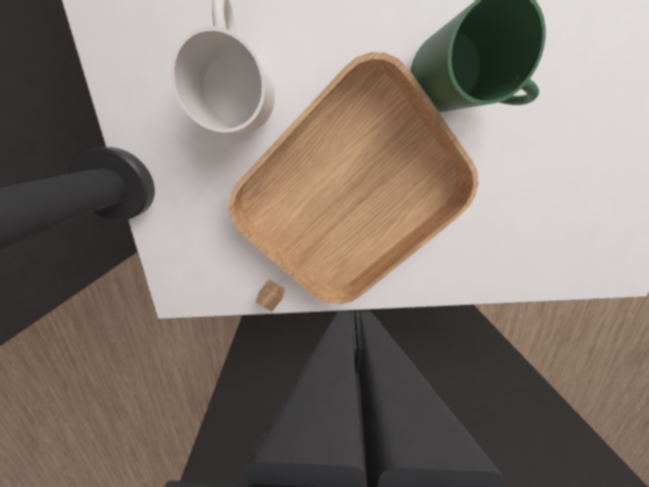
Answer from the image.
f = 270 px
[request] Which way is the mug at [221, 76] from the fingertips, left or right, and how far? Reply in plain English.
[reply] Roughly 13.6 cm to the left for the mug at [221, 76].
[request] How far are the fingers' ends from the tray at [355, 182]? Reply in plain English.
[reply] Approximately 28.0 cm.
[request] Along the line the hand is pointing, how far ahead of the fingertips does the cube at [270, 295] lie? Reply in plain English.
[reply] 21.7 cm ahead.
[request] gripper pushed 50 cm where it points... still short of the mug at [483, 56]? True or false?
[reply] False.
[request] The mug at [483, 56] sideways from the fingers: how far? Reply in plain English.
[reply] Should be 15.9 cm to the right.
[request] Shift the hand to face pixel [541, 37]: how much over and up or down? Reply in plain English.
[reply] Correction is 16.7 cm to the right and 11.3 cm up.
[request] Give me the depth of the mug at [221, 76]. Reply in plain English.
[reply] 30.8 cm from the camera.
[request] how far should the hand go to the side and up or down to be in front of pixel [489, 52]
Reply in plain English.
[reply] 15.9 cm to the right and 10.7 cm up should do it.
